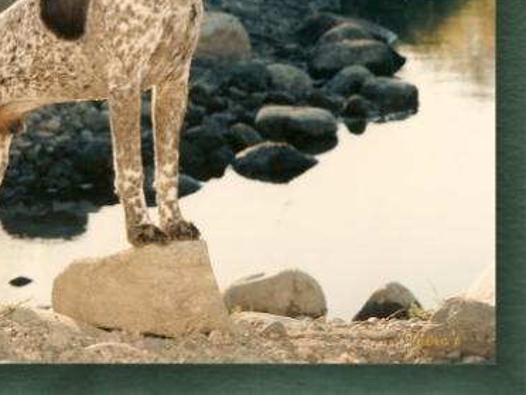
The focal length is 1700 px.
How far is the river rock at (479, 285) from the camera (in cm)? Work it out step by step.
Edge pixels: (494, 263), (494, 306)
Physical span ≈ 14.8 cm
Span in the image = 306 - 263 = 43 px
Distance = focal length × physical span / span in the image = 1700 × 14.8 / 43 = 585.1 cm
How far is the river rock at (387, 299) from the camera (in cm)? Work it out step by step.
Edge pixels: (356, 312), (421, 309)
Physical span ≈ 26.5 cm
Span in the image = √((421 - 356)² + (312 - 309)²) = 65 px
Distance = focal length × physical span / span in the image = 1700 × 26.5 / 65 = 693.1 cm
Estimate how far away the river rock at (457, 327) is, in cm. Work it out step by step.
Edge pixels: (420, 338), (496, 338)
Physical span ≈ 25.0 cm
Span in the image = 496 - 420 = 76 px
Distance = focal length × physical span / span in the image = 1700 × 25.0 / 76 = 559.2 cm
